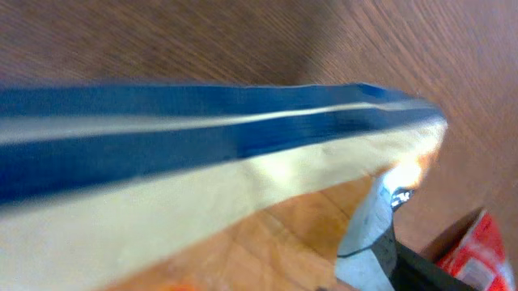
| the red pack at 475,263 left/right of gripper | Right |
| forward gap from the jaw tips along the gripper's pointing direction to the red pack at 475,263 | 10.9 centimeters |
